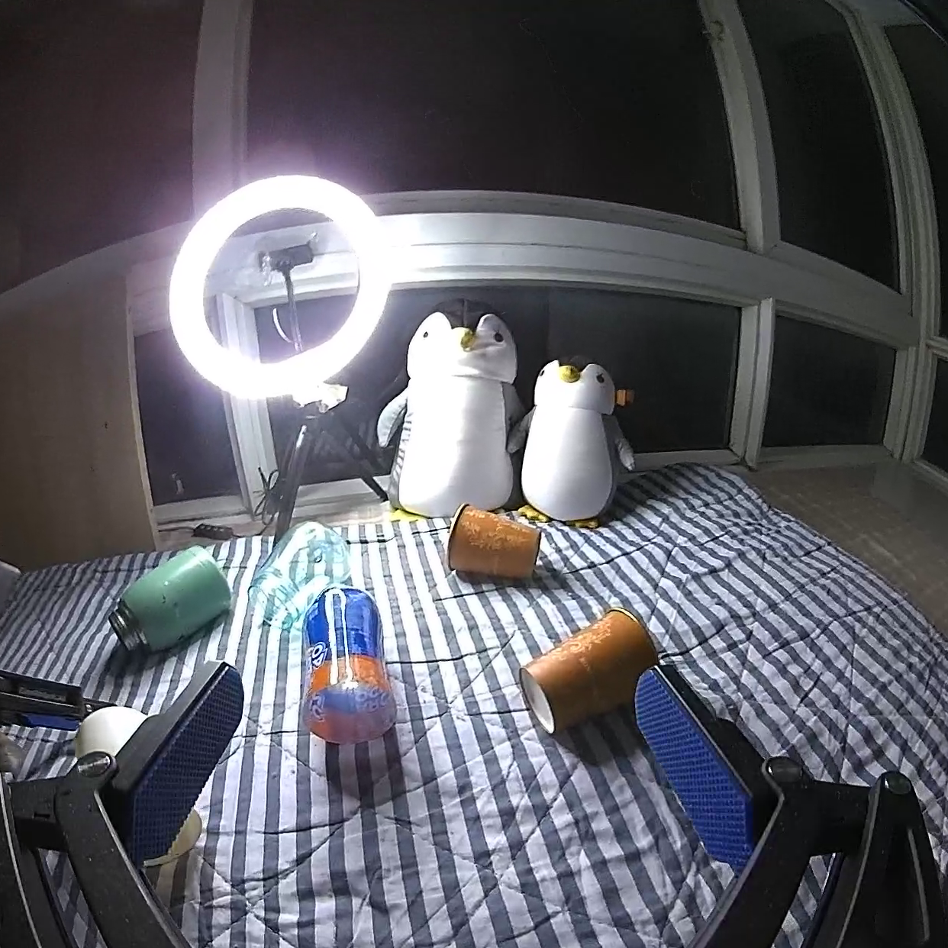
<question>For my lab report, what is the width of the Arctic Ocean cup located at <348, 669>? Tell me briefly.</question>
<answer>The width across the Arctic Ocean cup located at <348, 669> works out to 2.2 inches.</answer>
